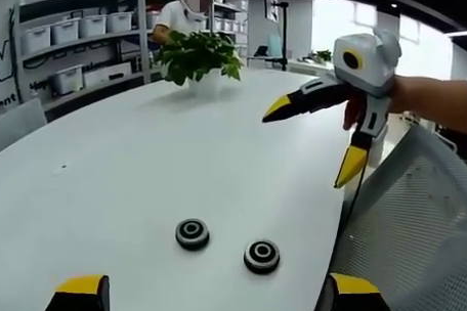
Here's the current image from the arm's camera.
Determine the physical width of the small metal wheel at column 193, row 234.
About 43 mm, judging by the image.
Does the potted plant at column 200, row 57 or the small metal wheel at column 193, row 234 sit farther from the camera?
That's the potted plant.
